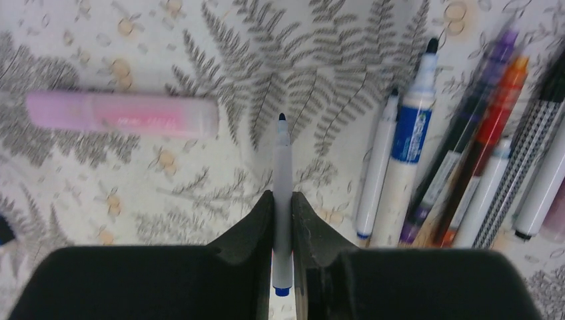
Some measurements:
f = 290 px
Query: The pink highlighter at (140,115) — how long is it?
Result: 0.12 metres
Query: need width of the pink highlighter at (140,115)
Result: 0.02 metres
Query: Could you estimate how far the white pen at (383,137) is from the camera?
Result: 0.15 metres
